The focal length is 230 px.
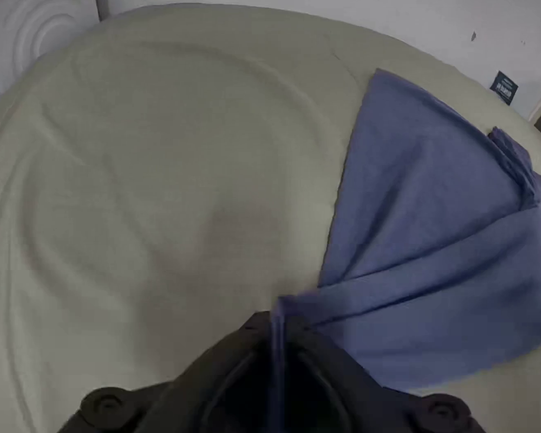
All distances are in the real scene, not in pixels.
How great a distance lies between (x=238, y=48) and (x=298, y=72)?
0.379ft

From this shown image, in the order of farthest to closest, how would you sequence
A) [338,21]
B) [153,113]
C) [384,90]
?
[338,21]
[384,90]
[153,113]

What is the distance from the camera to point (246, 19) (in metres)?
0.43

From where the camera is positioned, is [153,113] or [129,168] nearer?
[129,168]

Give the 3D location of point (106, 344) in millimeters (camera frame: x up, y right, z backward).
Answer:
(-71, -93, -96)

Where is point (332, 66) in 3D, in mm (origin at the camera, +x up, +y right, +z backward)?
(219, 88, -284)

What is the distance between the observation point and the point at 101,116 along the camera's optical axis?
184 millimetres

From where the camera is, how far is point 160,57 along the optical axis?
0.26 metres

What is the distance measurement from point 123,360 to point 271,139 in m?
0.18

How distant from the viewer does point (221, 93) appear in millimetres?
210

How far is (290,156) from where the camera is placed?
17.2 centimetres

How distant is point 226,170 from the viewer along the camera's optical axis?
0.523ft

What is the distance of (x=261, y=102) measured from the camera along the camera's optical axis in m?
0.21

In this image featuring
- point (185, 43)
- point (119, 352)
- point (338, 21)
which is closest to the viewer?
point (119, 352)

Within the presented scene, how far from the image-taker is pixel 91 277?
0.11 metres

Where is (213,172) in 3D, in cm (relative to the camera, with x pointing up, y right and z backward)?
(3.1, -4.0, -15.8)

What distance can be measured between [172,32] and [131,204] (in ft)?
1.37

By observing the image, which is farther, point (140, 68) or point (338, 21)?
point (338, 21)

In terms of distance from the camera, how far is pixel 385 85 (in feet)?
0.80

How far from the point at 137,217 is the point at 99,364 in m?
0.09

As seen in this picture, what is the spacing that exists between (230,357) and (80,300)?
107mm

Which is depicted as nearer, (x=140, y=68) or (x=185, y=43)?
(x=140, y=68)

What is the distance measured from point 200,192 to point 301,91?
0.530ft
